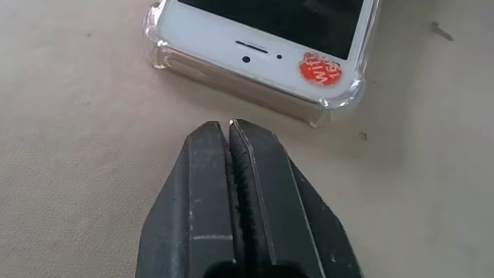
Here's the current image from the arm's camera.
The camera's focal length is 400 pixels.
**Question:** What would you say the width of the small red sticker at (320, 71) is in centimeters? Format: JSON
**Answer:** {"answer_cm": 1.1}

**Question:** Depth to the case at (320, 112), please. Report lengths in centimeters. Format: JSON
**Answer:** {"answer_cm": 10.5}

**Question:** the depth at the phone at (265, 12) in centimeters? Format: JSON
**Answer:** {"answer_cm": 11.9}

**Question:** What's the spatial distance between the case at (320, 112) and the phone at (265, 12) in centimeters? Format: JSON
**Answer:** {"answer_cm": 3.5}

